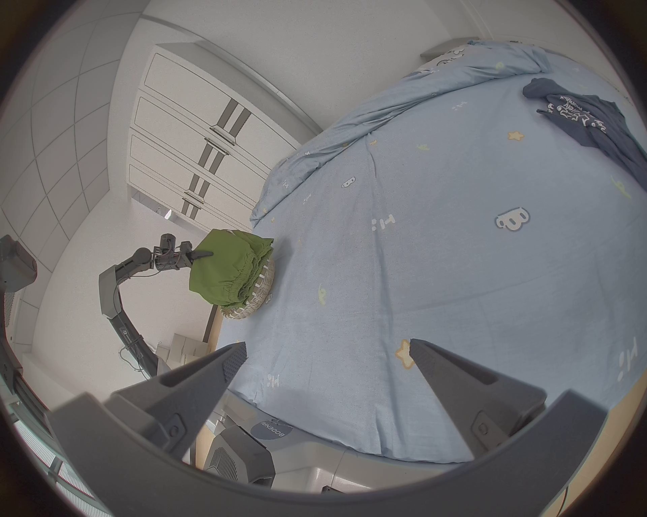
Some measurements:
<question>The surface at [411, 214] is how far from the camera?</question>
<answer>29.8 centimetres</answer>
<question>The surface at [246, 221] is how far from the camera?</question>
<answer>181.3 centimetres</answer>
<question>The surface at [162, 294] is how far from the camera?</question>
<answer>223.4 centimetres</answer>
<question>The surface at [231, 405] is how far from the camera?</question>
<answer>38.0 centimetres</answer>
<question>The surface at [425, 298] is how far from the camera?</question>
<answer>21.9 centimetres</answer>
<question>The surface at [277, 319] is how far from the camera?</question>
<answer>44.5 centimetres</answer>
<question>What depth would a depth sensor at the camera report for the surface at [323, 105]?</question>
<answer>126.5 centimetres</answer>
<question>Between the surface at [246, 221] and the surface at [323, 105], how far is it?</question>
<answer>139.9 centimetres</answer>
